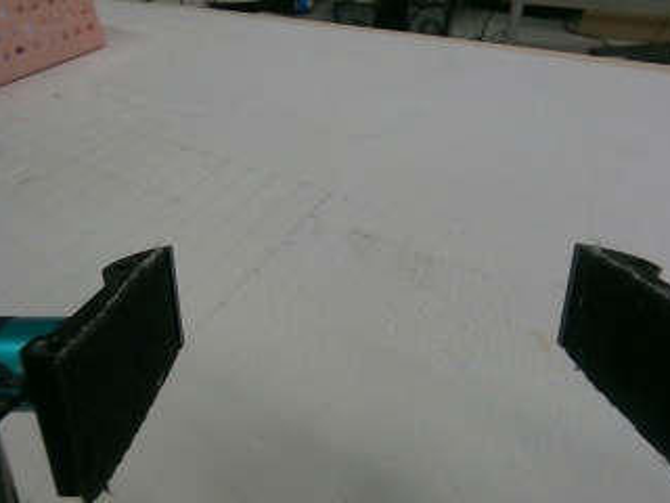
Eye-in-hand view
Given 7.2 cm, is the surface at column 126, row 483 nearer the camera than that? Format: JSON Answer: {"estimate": false}
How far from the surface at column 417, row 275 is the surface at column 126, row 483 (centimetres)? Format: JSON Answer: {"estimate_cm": 14.0}
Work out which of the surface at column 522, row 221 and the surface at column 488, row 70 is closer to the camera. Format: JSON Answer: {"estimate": "surface at column 522, row 221"}
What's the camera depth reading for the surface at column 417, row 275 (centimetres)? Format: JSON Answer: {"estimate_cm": 21.1}
